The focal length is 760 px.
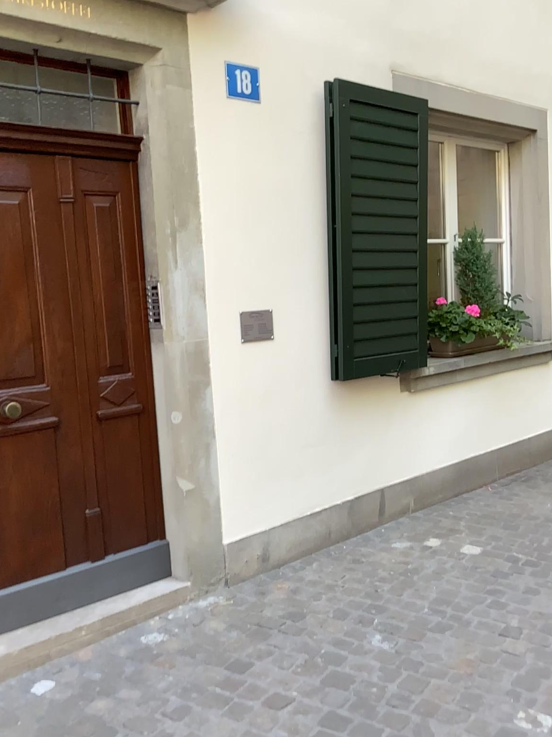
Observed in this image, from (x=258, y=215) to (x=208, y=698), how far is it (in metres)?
2.13

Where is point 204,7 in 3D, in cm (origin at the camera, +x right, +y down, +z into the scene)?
(-31, -156, 329)

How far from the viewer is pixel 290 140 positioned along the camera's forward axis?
12.3 ft

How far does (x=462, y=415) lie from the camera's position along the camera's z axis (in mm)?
4890

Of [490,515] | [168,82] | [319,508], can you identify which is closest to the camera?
[168,82]

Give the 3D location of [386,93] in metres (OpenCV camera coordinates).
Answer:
(0.59, -1.46, 4.06)

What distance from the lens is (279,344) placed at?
3.77m

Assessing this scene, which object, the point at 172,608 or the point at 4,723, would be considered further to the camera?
the point at 172,608

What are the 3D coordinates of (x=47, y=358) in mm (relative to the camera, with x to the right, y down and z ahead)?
(-937, -41, 3114)

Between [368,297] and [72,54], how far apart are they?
188 cm

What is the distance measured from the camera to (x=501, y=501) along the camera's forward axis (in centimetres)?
463

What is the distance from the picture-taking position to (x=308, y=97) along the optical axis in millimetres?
3806

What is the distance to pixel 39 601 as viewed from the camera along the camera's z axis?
307cm

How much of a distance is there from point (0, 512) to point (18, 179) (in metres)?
1.31

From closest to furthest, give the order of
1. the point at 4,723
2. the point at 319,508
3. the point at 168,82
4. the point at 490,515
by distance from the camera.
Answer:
1. the point at 4,723
2. the point at 168,82
3. the point at 319,508
4. the point at 490,515

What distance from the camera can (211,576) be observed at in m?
3.52

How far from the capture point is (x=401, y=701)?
2560 millimetres

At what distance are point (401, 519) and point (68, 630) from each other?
6.84ft

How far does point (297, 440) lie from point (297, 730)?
165cm

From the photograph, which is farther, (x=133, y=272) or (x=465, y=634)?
(x=133, y=272)

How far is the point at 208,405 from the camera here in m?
3.44

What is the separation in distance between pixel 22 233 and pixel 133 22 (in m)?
0.98

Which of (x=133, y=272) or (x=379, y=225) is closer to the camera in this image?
(x=133, y=272)
